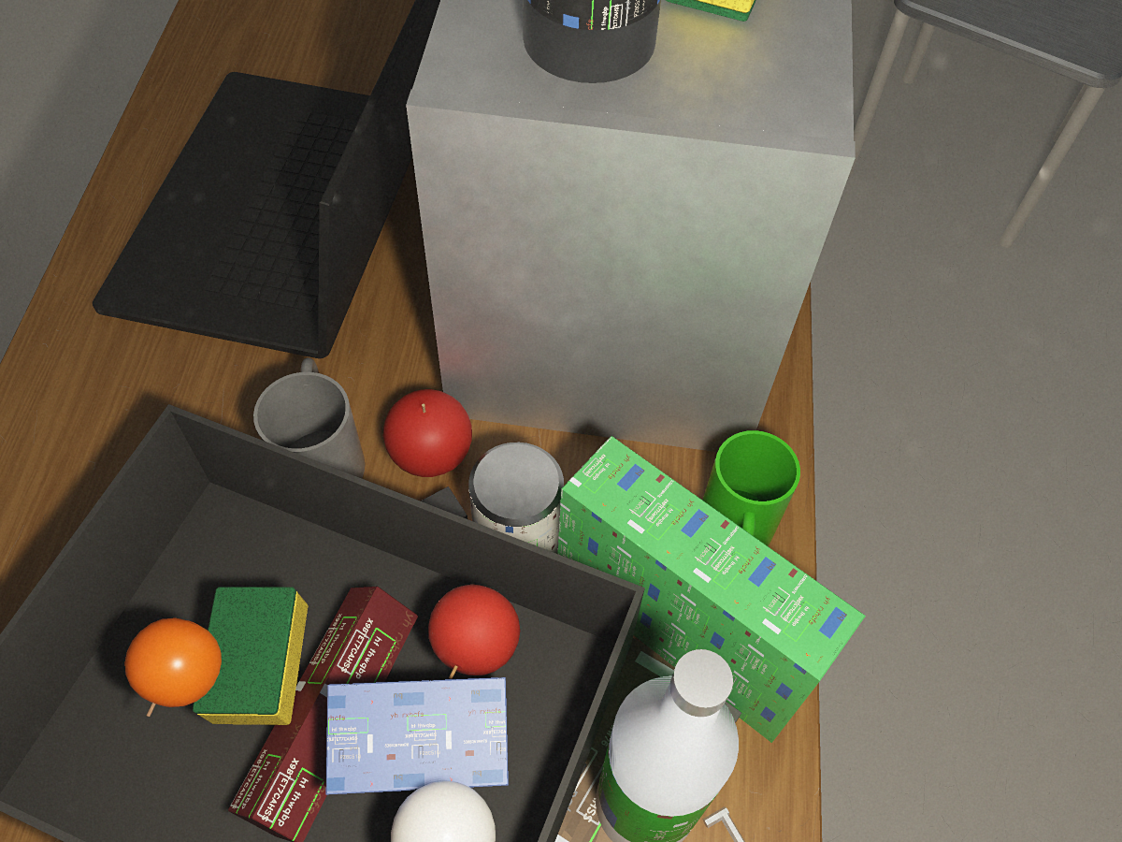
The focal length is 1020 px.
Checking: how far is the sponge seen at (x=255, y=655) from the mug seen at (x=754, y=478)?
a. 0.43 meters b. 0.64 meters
a
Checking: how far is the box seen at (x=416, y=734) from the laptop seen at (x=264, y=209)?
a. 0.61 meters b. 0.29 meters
a
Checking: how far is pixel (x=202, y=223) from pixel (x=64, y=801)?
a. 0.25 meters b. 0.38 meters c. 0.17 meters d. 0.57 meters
d
